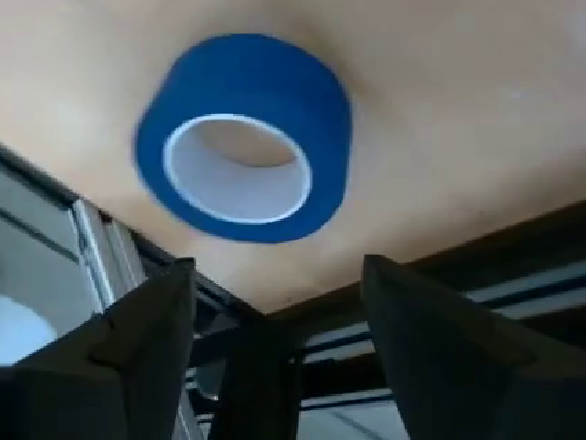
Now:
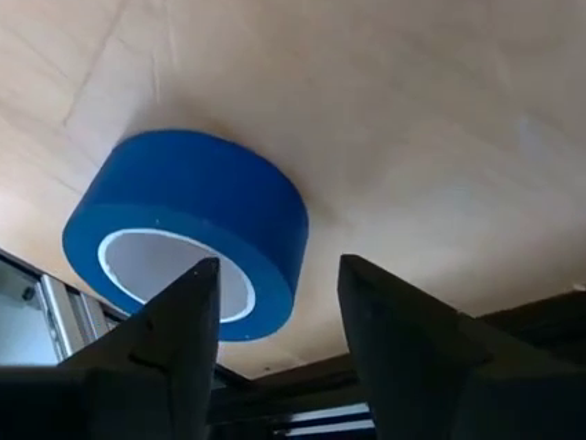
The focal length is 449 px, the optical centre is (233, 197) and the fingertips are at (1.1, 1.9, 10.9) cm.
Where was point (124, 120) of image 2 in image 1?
[204, 18]
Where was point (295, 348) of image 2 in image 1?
[319, 274]
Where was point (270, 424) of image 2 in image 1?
[287, 351]
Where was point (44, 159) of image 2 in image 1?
[120, 61]
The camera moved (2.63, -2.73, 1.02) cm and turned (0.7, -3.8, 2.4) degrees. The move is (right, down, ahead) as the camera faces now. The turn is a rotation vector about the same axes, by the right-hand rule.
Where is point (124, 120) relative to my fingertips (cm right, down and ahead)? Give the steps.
Same point in image 1: (204, 18)
Lens distortion: small
Without the rotation = (204, 18) rotated by (-0.7, 3.8, -2.4) degrees = (227, 26)
Disparity in x = 227 - 124 = 103 px
Pixels from centre = 227 - 233 = -6 px
Depth = (focal length × move right - pixels from centre × move ahead) / disparity = (449 × 2.63 - (-6) × 1.02) / 103 = (1180.87 - (-6.12)) / 103 = 1186.99 / 103 = 11.5 cm
Right of the camera = (x - centre x) × depth / focal length = (124 - 233) × 11.5 / 449 = -2.8 cm
Down from the camera = (y - centre y) × depth / focal length = (120 - 197) × 11.5 / 449 = -2.0 cm
From the fingertips = (right, down, depth) - fingertips = (-2.8, -2.0, 11.5) - (1.1, 1.9, 10.9) = (-3.9, -3.9, 0.6) cm
Between the fingers? no
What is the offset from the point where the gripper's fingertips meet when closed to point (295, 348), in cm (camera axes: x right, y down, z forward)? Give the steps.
Same point in image 1: (319, 274)
Lens distortion: small
Without the rotation = (319, 274) rotated by (-0.7, 3.8, -2.4) degrees = (354, 277)
Disparity in y = 277 - 348 = -71 px
Pixels from centre = 277 - 197 = 80 px
Depth = (focal length × move down - pixels from centre × move ahead) / disparity = (449 × (-2.73) - 80 × 1.02) / (-71) = (-1225.77 - 81.6) / (-71) = -1307.37 / (-71) = 18.4 cm
Right of the camera = (x - centre x) × depth / focal length = (295 - 233) × 18.4 / 449 = 2.5 cm
Down from the camera = (y - centre y) × depth / focal length = (348 - 197) × 18.4 / 449 = 6.2 cm
From the fingertips = (right, down, depth) - fingertips = (2.5, 6.2, 18.4) - (1.1, 1.9, 10.9) = (1.4, 4.3, 7.5) cm
Between the fingers? no
